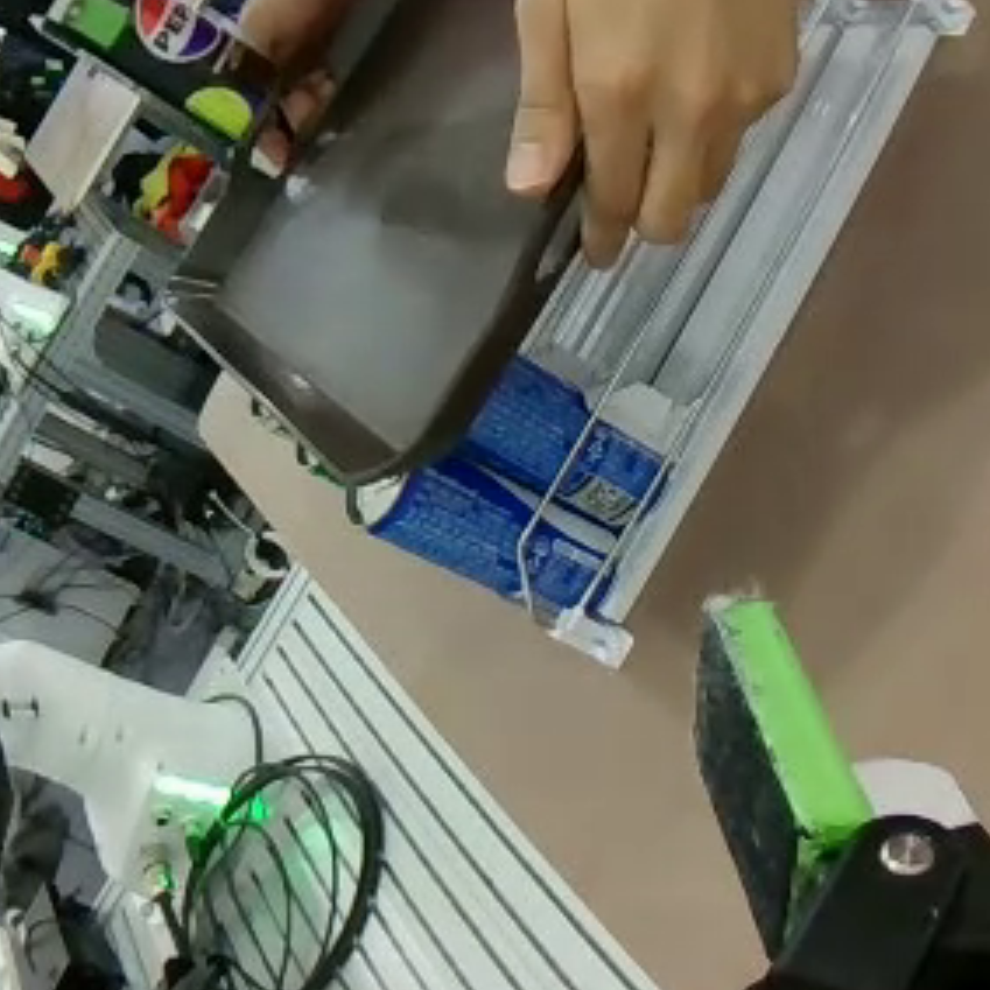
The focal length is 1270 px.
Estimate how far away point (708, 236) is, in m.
0.692
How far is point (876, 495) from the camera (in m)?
0.519
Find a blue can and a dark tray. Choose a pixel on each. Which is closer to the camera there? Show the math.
Blue can: at (526, 428), depth ≈ 57.3 cm
Dark tray: at (372, 285), depth ≈ 65.2 cm
Comparison: 57.3 < 65.2
Closer: blue can
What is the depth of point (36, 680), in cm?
101.1
